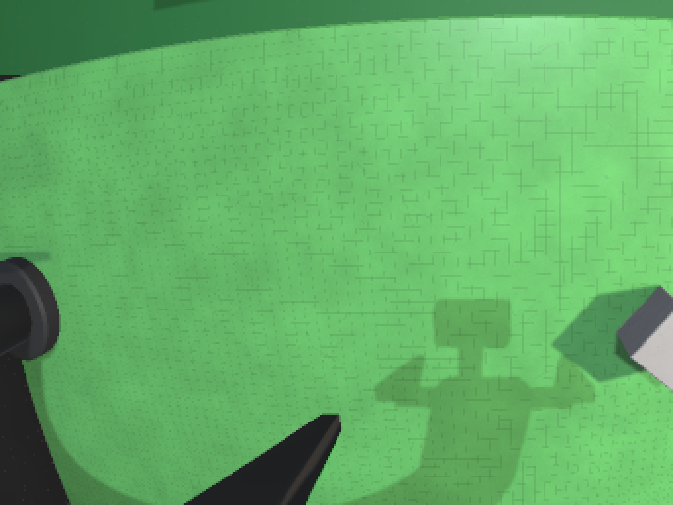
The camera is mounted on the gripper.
Between point (93, 171) and the block at pixel (668, 340), the distance is 43.1 cm.
Along the camera's viewing axis, point (589, 77) is 31.6 cm out.
For point (420, 195) versus the block at pixel (668, 340), closer to the camera is the block at pixel (668, 340).
The distance from the camera to point (93, 171) is 43.1 cm.
The straight-line distance between point (589, 77) and point (356, 309) is 21.9 cm.
From the camera's viewpoint, the closer of point (356, 309) and point (177, 439) is point (356, 309).
From the look of it, point (273, 205) is 39.3 cm from the camera.
